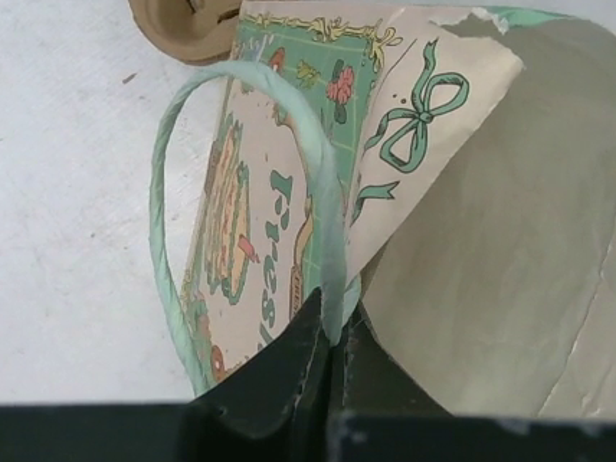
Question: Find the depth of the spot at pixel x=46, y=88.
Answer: ~44.7 centimeters.

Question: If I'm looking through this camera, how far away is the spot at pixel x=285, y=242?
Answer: ~17.6 centimeters.

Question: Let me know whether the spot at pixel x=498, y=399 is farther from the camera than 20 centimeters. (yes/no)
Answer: Yes.

